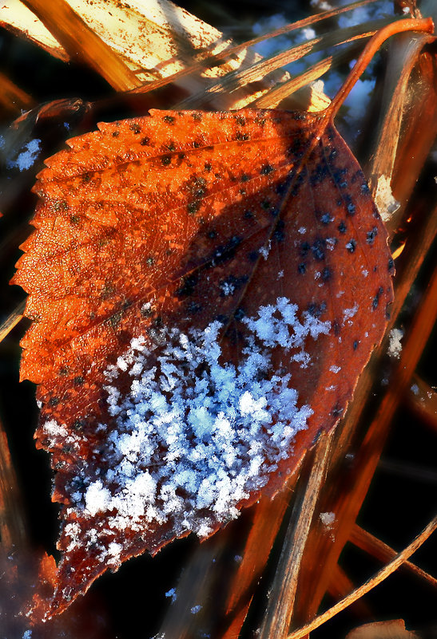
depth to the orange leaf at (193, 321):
40mm
